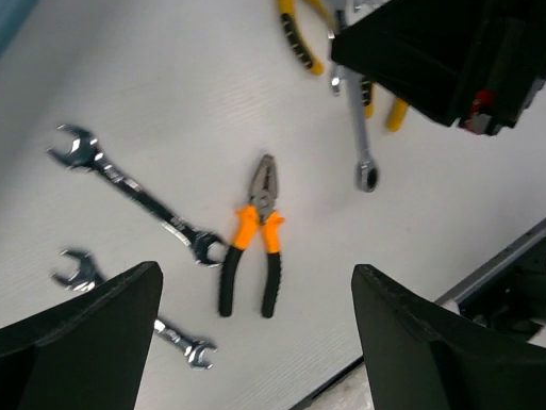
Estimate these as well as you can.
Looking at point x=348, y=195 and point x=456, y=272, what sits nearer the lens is point x=348, y=195.
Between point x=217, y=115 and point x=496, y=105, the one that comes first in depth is point x=496, y=105.
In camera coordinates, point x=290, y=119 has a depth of thirty-eight centimetres.
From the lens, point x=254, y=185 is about thirty-five centimetres away.
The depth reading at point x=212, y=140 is thirty-five centimetres.
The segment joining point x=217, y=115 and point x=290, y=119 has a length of seven centimetres.
